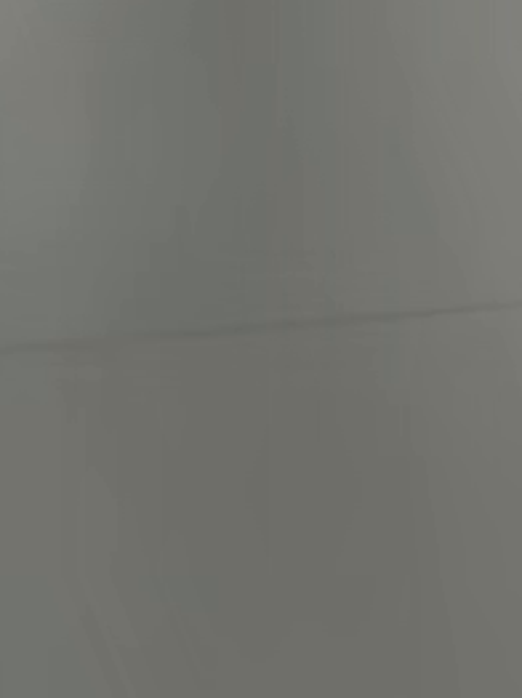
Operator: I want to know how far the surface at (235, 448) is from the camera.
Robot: About 16 inches.
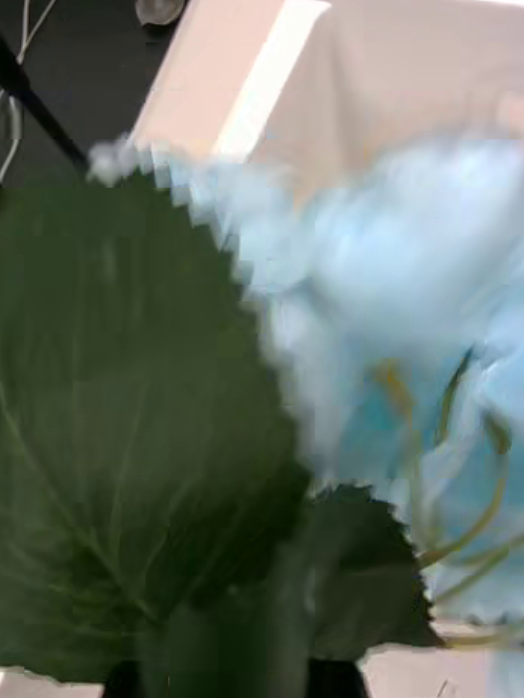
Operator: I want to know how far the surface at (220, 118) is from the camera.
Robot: About 14 inches.
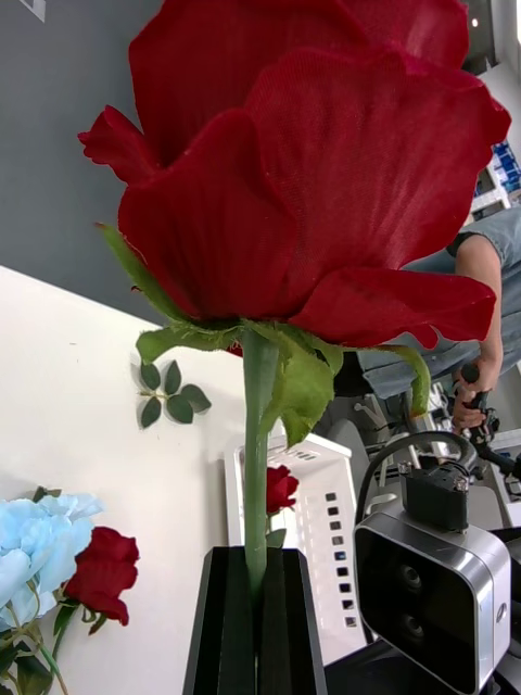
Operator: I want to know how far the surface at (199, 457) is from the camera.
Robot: About 25 inches.
